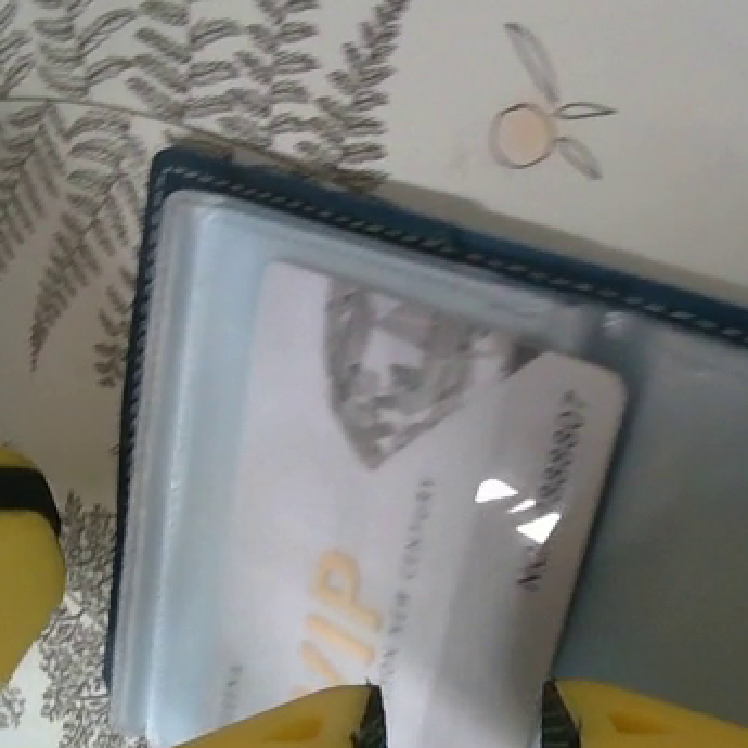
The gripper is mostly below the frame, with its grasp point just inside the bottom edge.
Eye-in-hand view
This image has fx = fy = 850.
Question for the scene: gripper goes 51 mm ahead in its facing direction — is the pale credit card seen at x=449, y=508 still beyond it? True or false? False
